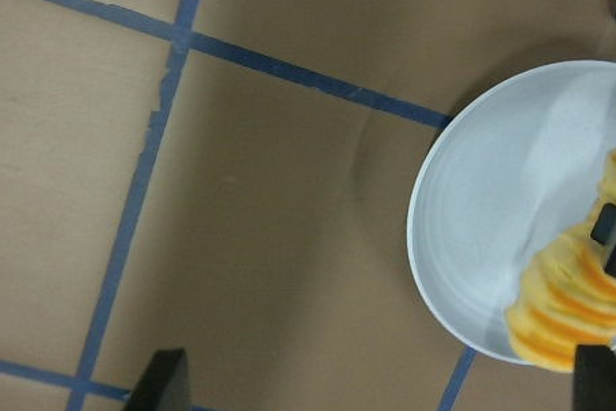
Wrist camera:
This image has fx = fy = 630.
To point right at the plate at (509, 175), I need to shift 4.3 inches to the right and 0.1 inches up.
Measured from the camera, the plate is 16.6 inches away.
